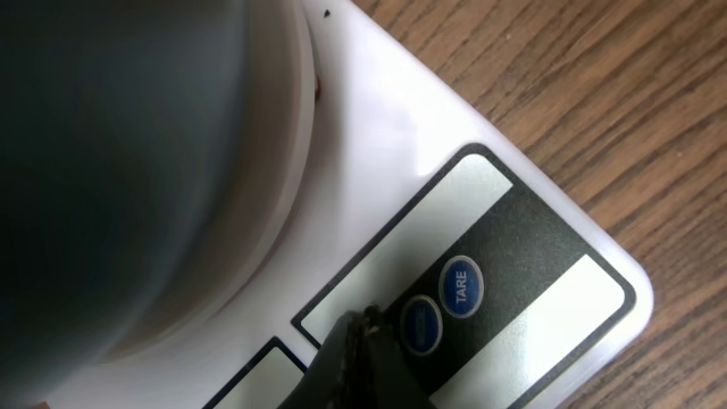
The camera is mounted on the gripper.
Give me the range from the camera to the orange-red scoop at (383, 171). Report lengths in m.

I don't see any orange-red scoop in this image.

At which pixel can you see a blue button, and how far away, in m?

(420, 325), 0.094 m

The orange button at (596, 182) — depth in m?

I can't see the orange button here.

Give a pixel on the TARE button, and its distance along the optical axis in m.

(461, 288), 0.092 m

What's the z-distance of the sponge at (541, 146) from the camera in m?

I don't see a sponge.

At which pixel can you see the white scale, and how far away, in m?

(375, 148), 0.095 m

